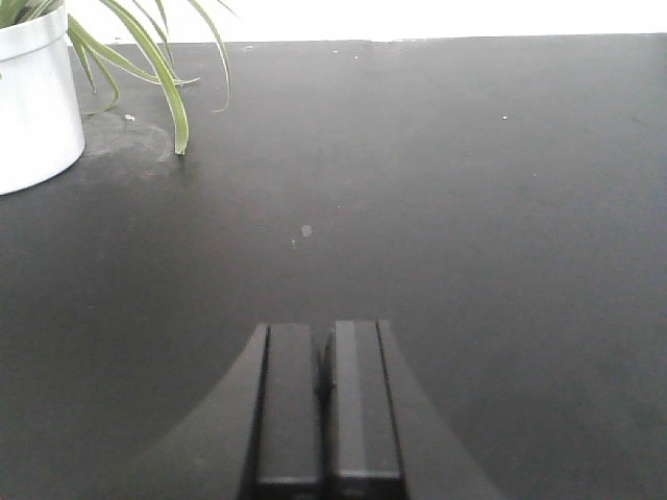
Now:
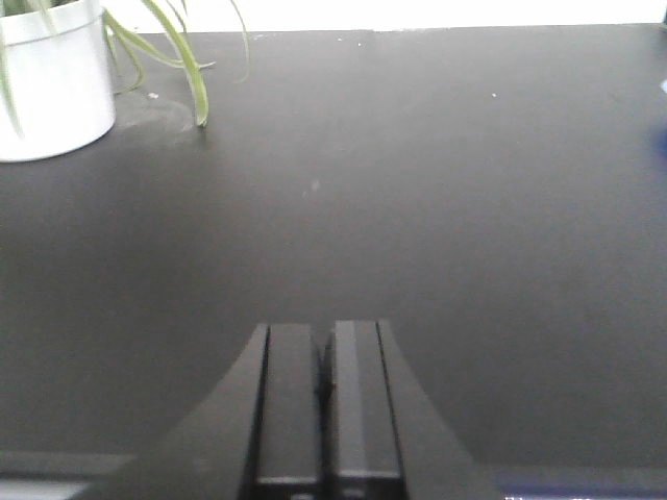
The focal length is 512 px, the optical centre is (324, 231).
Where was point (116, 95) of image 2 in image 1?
[87, 118]
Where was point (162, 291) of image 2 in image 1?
[123, 371]
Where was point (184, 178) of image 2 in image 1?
[159, 219]
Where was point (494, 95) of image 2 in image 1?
[504, 117]
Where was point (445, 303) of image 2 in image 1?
[464, 390]
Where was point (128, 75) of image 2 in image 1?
[103, 93]
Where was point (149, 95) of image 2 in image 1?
[125, 116]
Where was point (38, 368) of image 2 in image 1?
out of view
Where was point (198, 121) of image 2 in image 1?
[177, 149]
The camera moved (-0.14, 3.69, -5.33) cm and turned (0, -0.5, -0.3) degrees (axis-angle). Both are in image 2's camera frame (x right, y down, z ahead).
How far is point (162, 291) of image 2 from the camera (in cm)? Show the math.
Same point in image 1: (123, 371)
Lens distortion: small
Corrected for the turn = (123, 371) rotated by (0, 0.5, 0.3) degrees = (127, 369)
Shift in y = 369 − 291 = 78 px
Pixels from centre = 369 − 231 = 138 px
Depth = (focal length × move down − pixels from centre × move ahead) ÷ shift = (512 × 3.69 − 138 × (-5.33)) ÷ 78 = (1889.28 − (-735.54)) ÷ 78 = 2624.82 ÷ 78 = 33.7 cm
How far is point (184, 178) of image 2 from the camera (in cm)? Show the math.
Same point in image 1: (159, 219)
Lens distortion: small
Corrected for the turn = (159, 219) rotated by (0, 0.5, 0.3) degrees = (164, 218)
Shift in y = 218 − 178 = 40 px
Pixels from centre = 218 − 231 = -13 px
Depth = (focal length × move down − pixels from centre × move ahead) ÷ shift = (512 × 3.69 − (-13) × (-5.33)) ÷ 40 = (1889.28 − 69.29) ÷ 40 = 1819.99 ÷ 40 = 45.5 cm
